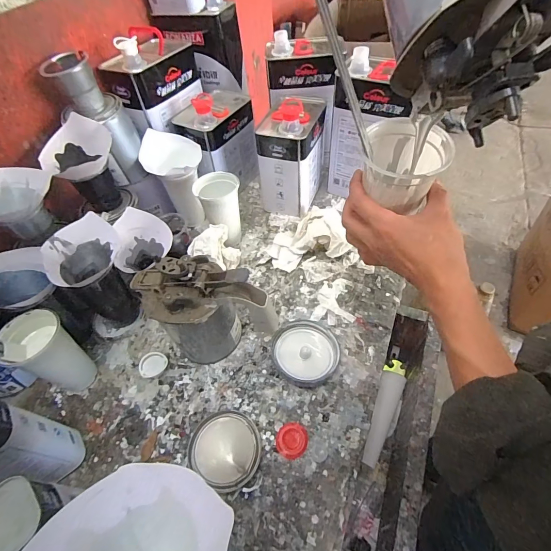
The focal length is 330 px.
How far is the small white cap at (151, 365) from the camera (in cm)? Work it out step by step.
Endpoints: (138, 365), (168, 365)
Physical size ≈ 4.9 cm
Apparent size = 168 - 138 = 30 px
Distance = focal length × physical size / apparent size = 330 × 4.9 / 30 = 53.9 cm
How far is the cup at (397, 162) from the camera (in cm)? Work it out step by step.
Endpoints: (408, 118), (408, 214)
Physical size ≈ 9.8 cm
Apparent size = 214 - 118 = 96 px
Distance = focal length × physical size / apparent size = 330 × 9.8 / 96 = 33.7 cm
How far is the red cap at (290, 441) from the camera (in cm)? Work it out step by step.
Endpoints: (292, 422), (292, 460)
Physical size ≈ 5.2 cm
Apparent size = 460 - 422 = 38 px
Distance = focal length × physical size / apparent size = 330 × 5.2 / 38 = 45.2 cm
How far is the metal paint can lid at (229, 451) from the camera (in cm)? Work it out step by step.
Endpoints: (224, 410), (224, 493)
Physical size ≈ 11.3 cm
Apparent size = 493 - 410 = 83 px
Distance = focal length × physical size / apparent size = 330 × 11.3 / 83 = 44.9 cm
